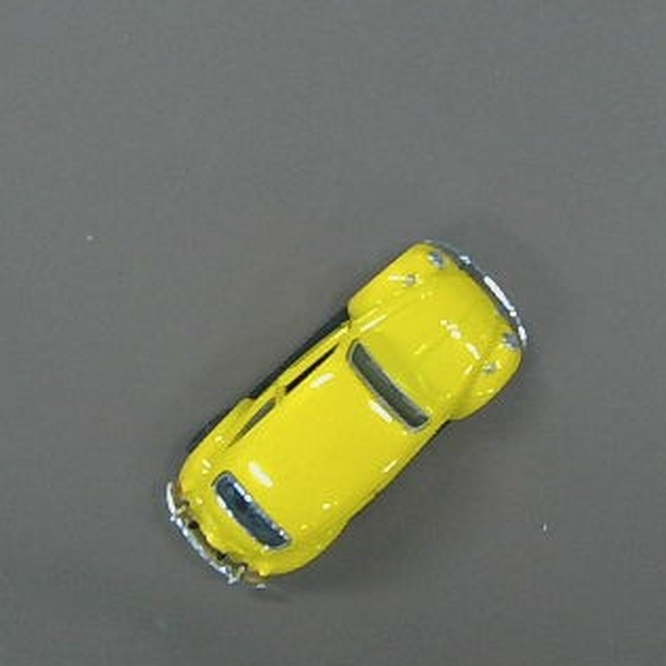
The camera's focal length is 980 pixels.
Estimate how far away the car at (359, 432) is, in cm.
27.9
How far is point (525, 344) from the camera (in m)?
0.298
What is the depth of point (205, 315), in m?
0.294
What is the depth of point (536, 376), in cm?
29.9
